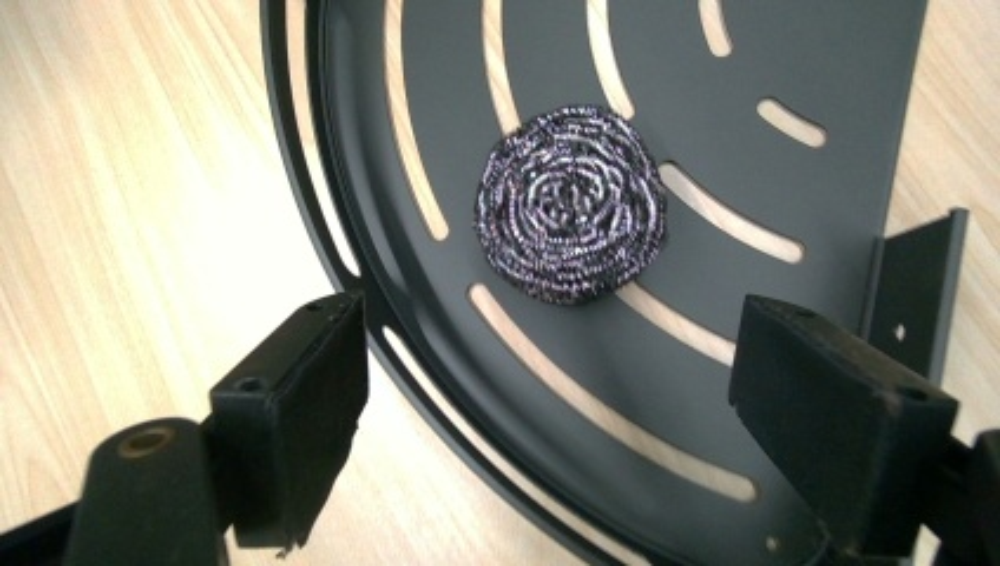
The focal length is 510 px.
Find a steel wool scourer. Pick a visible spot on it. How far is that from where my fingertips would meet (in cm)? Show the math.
Where the fingertips would meet: at (539, 312), depth ≈ 11.2 cm
Steel wool scourer: at (571, 203), depth ≈ 14.7 cm
Ahead = object depth − fingertip depth = 14.7 − 11.2 = 3.5 cm
Right of the fingertips ≈ 1.2 cm
Down from the fingertips ≈ -2.9 cm
Total distance = √(ahead² + right² + down²) = √(3.5² + 1.2² + (-2.9)²) = 4.7 cm
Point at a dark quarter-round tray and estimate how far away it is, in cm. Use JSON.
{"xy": [826, 71], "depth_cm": 17.7}
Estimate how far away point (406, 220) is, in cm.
19.5
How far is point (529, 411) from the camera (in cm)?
18.1
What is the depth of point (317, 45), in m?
0.203
